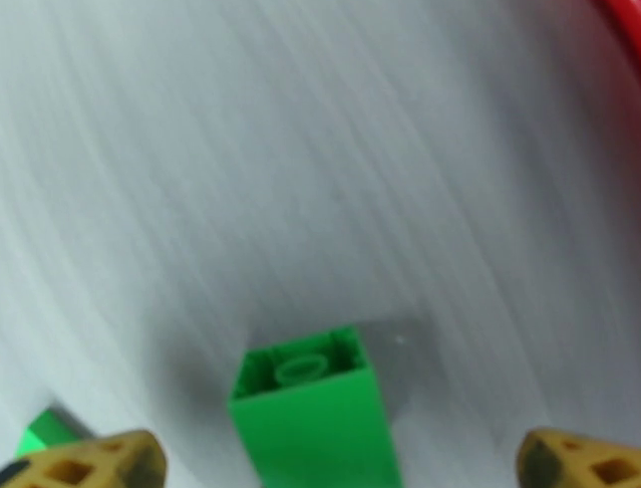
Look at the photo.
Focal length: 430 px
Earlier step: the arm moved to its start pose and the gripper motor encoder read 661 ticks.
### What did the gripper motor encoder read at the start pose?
661 ticks

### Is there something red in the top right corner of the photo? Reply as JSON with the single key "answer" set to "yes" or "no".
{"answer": "yes"}

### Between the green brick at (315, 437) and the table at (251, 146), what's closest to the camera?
The green brick

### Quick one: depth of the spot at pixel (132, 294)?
About 11.0 cm

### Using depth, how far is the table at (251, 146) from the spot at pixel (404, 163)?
About 4.0 cm

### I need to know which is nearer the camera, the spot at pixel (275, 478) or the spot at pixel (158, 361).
The spot at pixel (275, 478)

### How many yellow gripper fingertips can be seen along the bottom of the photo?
Two yellow fingertips can be seen.

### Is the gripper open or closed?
The gripper is open.

